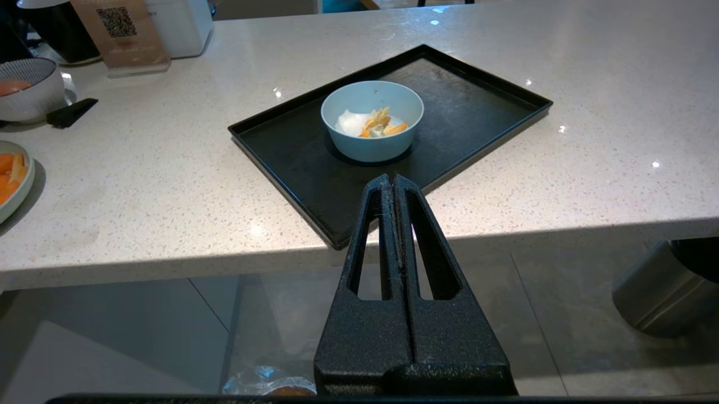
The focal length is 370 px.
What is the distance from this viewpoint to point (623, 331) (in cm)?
114.4

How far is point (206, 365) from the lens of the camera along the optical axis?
0.880m

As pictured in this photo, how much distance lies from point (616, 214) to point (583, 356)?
92.1 cm

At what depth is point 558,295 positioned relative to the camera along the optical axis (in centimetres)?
122.9

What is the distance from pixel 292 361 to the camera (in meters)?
1.114

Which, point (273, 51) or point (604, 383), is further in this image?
point (604, 383)

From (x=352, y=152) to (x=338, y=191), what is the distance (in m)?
0.048

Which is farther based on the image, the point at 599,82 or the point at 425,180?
the point at 599,82

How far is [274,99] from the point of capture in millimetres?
560

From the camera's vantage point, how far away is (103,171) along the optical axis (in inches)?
17.85

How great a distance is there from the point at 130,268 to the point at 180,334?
47.5cm

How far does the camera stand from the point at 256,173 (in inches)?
17.46

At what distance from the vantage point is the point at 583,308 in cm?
119.7

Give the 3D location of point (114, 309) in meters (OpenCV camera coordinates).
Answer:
(-0.392, 0.164, 0.577)

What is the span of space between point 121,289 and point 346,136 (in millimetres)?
477

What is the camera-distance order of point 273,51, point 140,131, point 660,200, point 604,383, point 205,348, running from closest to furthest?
point 660,200 → point 140,131 → point 273,51 → point 205,348 → point 604,383

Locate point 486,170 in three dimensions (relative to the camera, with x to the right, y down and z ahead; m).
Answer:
(0.152, -0.043, 0.446)

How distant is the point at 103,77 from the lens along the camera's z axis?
622 millimetres

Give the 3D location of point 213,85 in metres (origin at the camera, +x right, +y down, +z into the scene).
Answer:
(-0.239, -0.197, 0.592)

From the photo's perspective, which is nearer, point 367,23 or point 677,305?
point 367,23

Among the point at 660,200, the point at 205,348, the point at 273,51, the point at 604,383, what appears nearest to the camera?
the point at 660,200

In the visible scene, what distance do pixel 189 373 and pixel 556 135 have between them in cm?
84.7

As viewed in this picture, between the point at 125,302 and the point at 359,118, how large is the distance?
0.494 m
